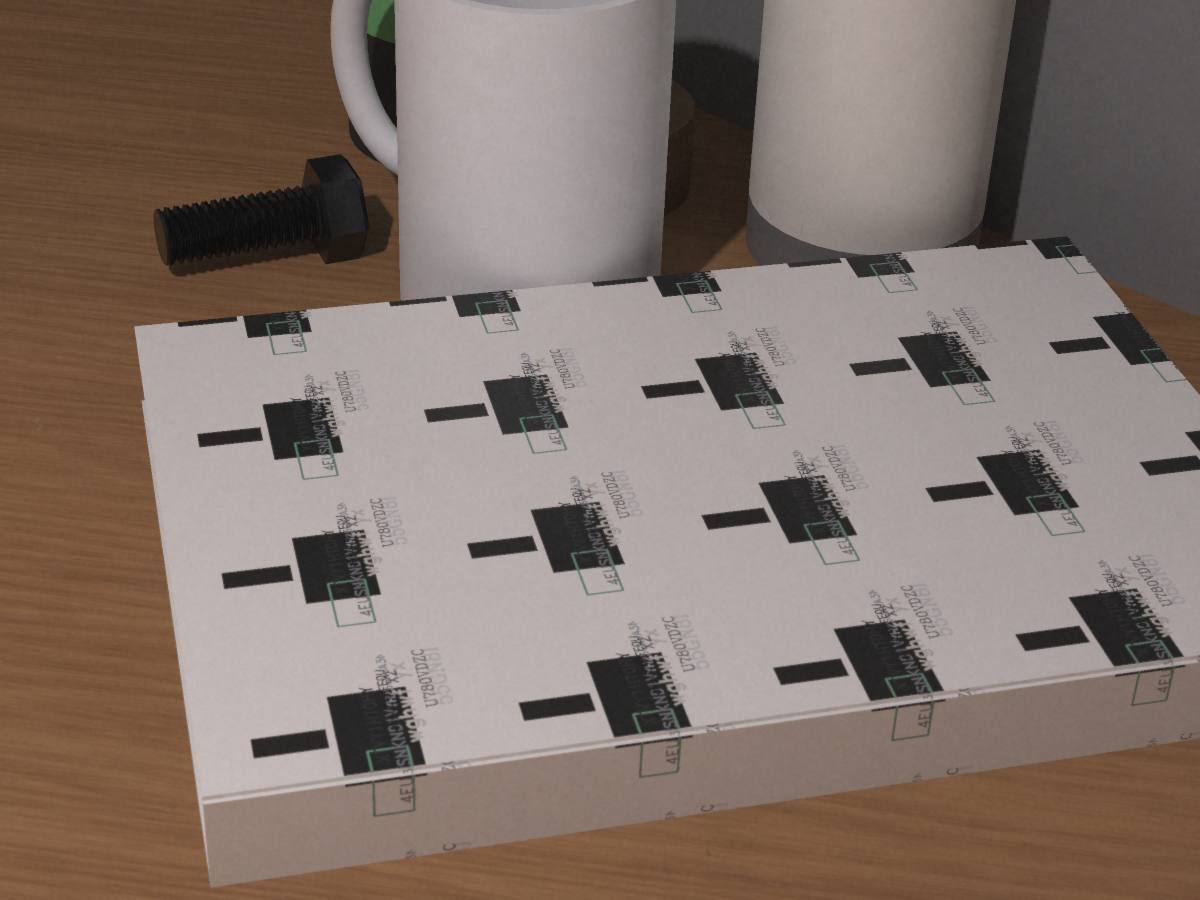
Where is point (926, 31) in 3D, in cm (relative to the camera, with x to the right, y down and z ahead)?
(8.1, -10.4, 55.9)

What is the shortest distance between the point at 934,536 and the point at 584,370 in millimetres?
98

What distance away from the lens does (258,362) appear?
1.735ft

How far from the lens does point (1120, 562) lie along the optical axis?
47.7 centimetres

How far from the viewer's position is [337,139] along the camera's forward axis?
0.672 m

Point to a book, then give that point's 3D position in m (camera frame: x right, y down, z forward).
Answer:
[666, 547], at (0.014, 0.021, 0.476)

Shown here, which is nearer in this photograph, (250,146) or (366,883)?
(366,883)

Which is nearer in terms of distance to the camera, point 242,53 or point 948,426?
point 948,426

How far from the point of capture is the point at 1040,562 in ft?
1.561

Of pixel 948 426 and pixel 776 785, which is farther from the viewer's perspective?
pixel 948 426

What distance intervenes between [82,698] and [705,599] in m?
0.130

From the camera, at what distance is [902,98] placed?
1.868ft

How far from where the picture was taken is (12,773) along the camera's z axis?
0.445m

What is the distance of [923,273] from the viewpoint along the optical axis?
1.883 ft

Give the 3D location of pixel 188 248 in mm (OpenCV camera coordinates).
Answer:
(-109, -53, 593)

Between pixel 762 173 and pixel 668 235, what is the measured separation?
0.038 metres

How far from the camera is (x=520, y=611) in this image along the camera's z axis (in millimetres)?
456

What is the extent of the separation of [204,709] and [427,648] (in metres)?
0.046
